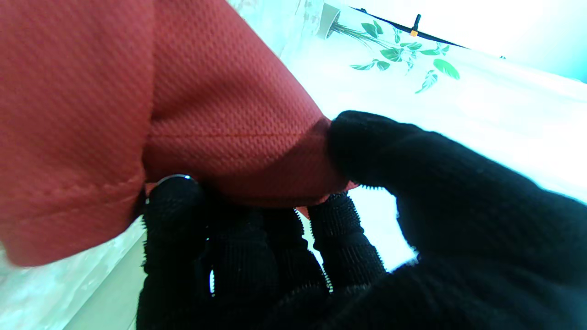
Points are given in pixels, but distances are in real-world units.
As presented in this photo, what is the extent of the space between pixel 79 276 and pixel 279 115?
0.381 m

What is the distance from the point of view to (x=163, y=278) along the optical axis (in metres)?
0.080

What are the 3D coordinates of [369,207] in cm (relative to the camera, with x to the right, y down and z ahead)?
(15.2, 8.8, 51.7)

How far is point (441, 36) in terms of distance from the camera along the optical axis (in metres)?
1.010

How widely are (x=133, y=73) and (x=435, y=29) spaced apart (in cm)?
123.1

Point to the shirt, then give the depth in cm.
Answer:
[220,115], 8.2 cm

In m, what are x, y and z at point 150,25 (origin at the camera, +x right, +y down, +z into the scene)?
(-0.041, -0.039, 0.070)

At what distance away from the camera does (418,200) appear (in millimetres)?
63

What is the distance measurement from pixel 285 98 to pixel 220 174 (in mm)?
35

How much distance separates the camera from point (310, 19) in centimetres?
75.0

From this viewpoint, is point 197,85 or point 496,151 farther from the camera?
point 496,151

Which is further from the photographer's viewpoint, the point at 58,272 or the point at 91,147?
the point at 58,272

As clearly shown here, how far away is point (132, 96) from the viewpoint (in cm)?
7.3

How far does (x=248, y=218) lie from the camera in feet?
0.313

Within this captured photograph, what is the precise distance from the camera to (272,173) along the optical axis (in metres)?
0.091

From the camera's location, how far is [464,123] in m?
0.671

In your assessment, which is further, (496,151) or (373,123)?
(496,151)

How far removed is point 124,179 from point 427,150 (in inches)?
3.61
